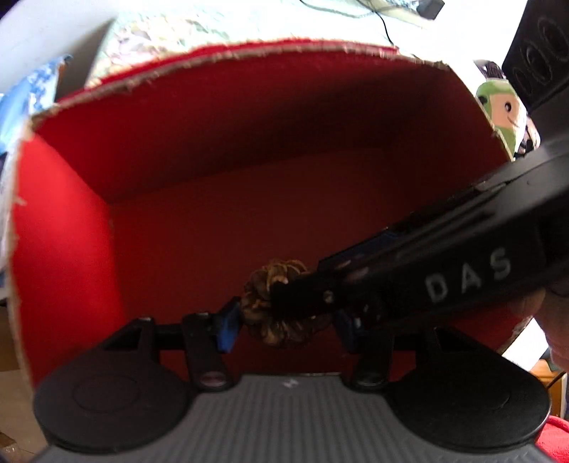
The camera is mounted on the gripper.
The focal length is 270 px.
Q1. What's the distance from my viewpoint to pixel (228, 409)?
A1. 1.9 inches.

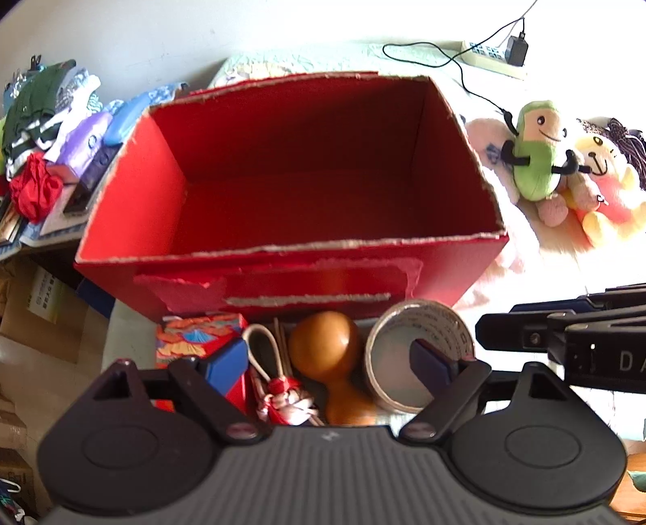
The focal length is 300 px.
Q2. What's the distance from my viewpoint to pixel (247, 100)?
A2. 10.5 inches.

